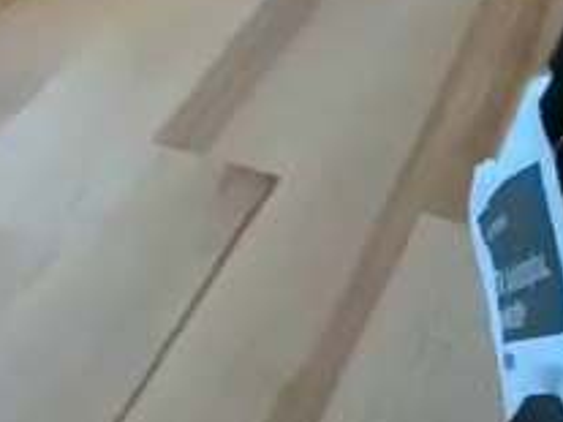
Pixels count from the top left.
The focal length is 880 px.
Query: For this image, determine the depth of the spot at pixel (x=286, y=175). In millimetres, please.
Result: Its depth is about 270 millimetres.
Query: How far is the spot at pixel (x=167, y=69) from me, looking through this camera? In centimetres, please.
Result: About 31.0 centimetres from the camera.
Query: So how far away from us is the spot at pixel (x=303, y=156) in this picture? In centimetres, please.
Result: Approximately 27.5 centimetres.
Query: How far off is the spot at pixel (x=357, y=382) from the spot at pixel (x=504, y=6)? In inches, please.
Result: I get 6.6 inches.
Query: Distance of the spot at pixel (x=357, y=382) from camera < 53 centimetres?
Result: yes
